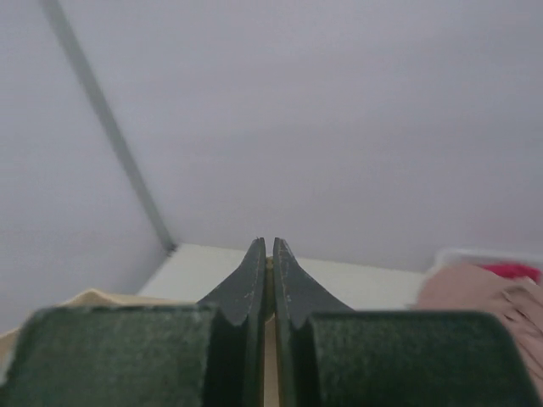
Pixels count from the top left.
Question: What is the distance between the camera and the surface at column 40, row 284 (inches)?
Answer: 32.7 inches

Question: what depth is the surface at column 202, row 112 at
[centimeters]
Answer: 82.0 centimeters

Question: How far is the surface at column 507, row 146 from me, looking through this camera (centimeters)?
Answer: 59.8 centimeters

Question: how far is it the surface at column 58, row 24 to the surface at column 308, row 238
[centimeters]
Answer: 83.9 centimeters

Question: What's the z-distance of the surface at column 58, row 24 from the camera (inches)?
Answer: 31.7 inches

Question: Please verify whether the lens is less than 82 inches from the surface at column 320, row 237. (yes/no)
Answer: Yes

